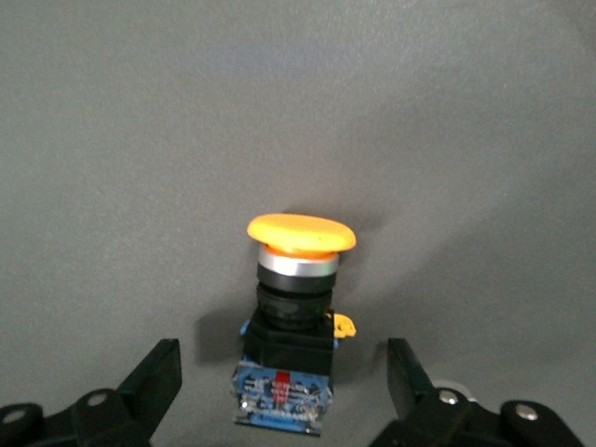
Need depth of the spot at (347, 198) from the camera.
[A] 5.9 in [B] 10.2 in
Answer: [A]
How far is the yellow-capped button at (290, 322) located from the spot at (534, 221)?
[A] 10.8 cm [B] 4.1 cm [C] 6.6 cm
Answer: [A]
